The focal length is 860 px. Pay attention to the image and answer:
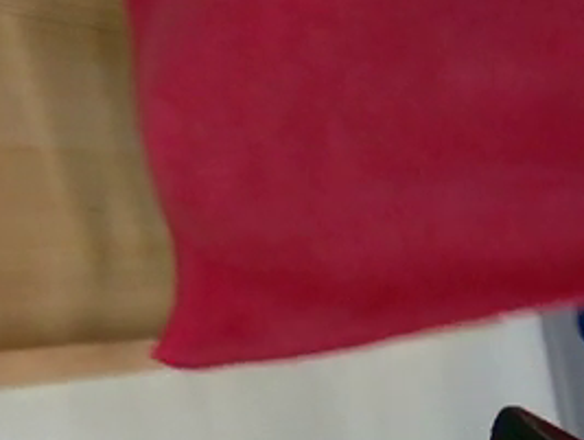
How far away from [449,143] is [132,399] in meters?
0.282

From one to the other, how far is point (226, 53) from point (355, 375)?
343mm

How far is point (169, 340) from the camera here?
429 mm

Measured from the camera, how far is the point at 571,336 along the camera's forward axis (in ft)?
2.983

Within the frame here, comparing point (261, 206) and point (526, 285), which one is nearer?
point (526, 285)

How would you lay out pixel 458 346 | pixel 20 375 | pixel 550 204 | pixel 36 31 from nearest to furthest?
pixel 550 204 < pixel 20 375 < pixel 36 31 < pixel 458 346

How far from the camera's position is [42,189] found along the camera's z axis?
504mm

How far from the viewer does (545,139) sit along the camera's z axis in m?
0.300

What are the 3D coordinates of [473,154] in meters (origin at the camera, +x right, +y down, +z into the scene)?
(0.065, -0.023, 0.318)

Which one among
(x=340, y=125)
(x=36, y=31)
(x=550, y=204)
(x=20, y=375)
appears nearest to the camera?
(x=550, y=204)

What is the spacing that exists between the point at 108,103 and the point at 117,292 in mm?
123

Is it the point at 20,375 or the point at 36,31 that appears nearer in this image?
the point at 20,375

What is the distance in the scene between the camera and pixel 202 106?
40.0cm

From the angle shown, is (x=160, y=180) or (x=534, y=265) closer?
(x=534, y=265)

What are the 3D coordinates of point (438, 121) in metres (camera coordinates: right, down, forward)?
(0.054, -0.035, 0.326)

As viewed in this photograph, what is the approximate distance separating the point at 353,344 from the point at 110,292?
0.209 m

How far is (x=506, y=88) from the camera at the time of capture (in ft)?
1.005

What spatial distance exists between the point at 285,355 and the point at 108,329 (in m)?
0.165

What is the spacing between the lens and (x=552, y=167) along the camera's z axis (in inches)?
11.81

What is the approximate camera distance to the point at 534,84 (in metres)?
0.299

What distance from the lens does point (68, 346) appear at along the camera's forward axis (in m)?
0.444

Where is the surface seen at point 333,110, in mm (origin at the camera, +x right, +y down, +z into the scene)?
(16, -43, 357)

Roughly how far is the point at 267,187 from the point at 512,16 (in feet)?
0.415
